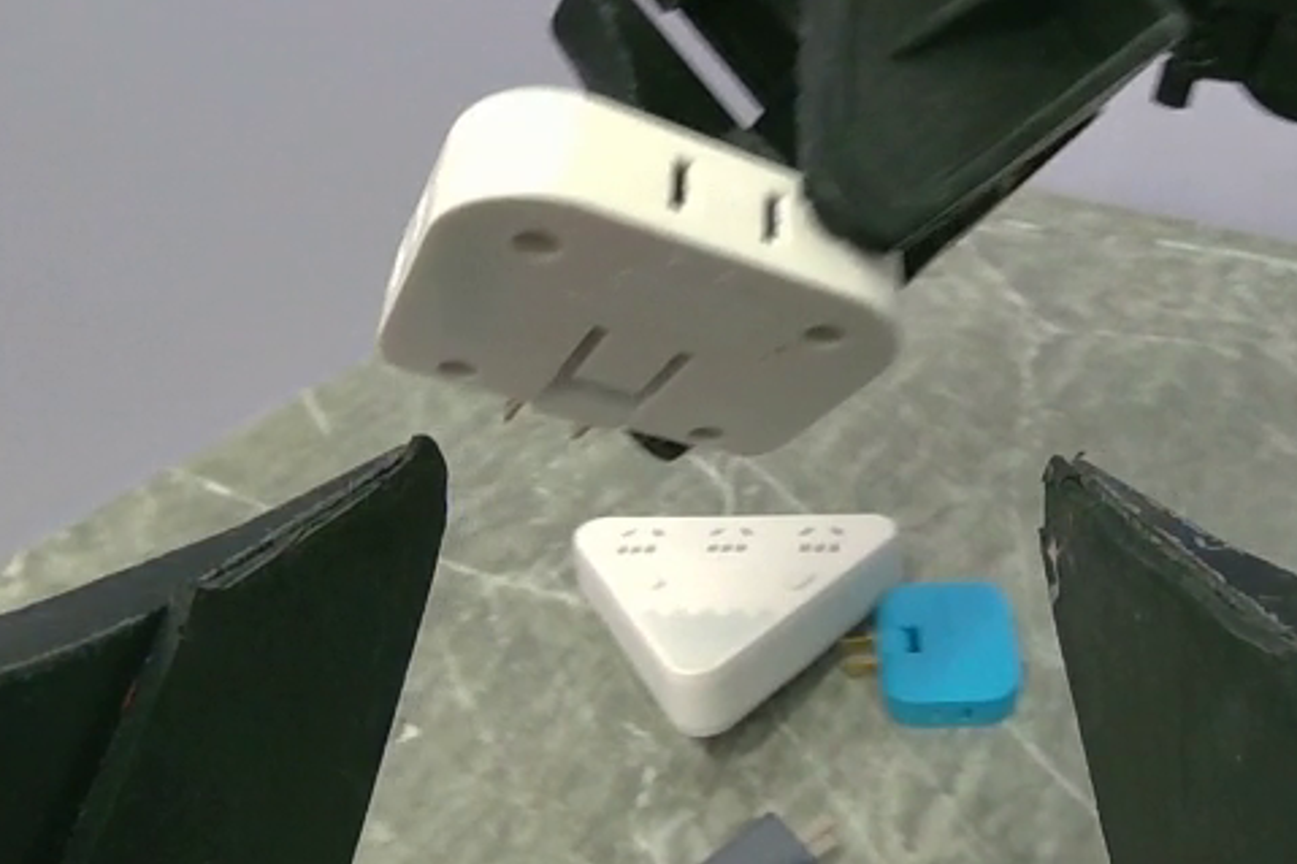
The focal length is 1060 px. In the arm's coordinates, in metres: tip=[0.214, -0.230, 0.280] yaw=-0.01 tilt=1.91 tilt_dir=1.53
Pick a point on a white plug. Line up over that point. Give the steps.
White plug: pixel (607, 269)
Going straight down, the gripper lands at: (739, 476)
Error right in the picture ≈ -0.011 m
Error up in the picture ≈ -0.004 m
Picture right, in the arm's axes = (cos(yaw), sin(yaw)) = (cos(-0.01), sin(-0.01)) = (1.000, -0.010)
Picture up, in the arm's axes = (-sin(yaw), cos(yaw)) = (0.010, 1.000)
Move = error right * picture right + error up * picture up = -0.011 * (1.000, -0.010) + (-0.004) * (0.010, 1.000) = (-0.011, -0.004) m
Target = tip + move = (0.214, -0.230) + (-0.011, -0.004) = (0.203, -0.234) m
Length of the move = sqrt((-0.011)^2 + (-0.004)^2) = 0.012 m
Lined up already (within 0.02 m)? 0.012 < 0.02, so yes
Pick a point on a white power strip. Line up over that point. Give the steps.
White power strip: pixel (721, 608)
Going straight down, the gripper lands at: (739, 476)
Error right in the picture ≈ -0.044 m
Error up in the picture ≈ 0.197 m, after correcting for the viewing angle (in raw pixels, the point is below the landing spot)
Picture right, in the arm's axes = (cos(yaw), sin(yaw)) = (cos(-0.01), sin(-0.01)) = (1.000, -0.010)
Picture up, in the arm's axes = (-sin(yaw), cos(yaw)) = (0.010, 1.000)
Move = error right * picture right + error up * picture up = -0.044 * (1.000, -0.010) + 0.197 * (0.010, 1.000) = (-0.042, 0.197) m
Target = tip + move = (0.214, -0.230) + (-0.042, 0.197) = (0.172, -0.033) m
Length of the move = sqrt((-0.042)^2 + 0.197^2) = 0.201 m
Lined up already (within 0.02 m)? 0.201 >= 0.02, so no
